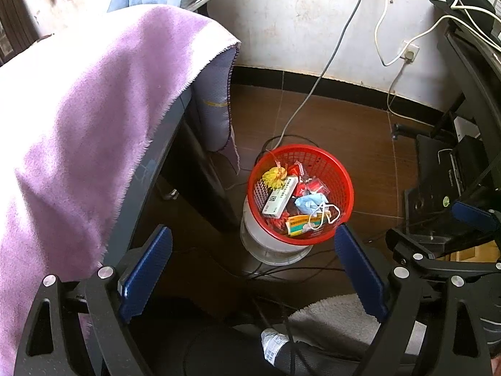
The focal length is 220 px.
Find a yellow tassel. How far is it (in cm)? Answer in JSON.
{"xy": [273, 178], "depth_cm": 46.0}
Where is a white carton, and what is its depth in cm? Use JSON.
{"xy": [279, 198], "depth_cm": 45.4}
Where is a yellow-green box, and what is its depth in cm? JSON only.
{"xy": [298, 224], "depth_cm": 44.6}
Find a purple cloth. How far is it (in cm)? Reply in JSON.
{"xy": [72, 115], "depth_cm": 9.5}
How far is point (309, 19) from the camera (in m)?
0.73
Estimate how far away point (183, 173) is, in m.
0.34
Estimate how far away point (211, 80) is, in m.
0.21
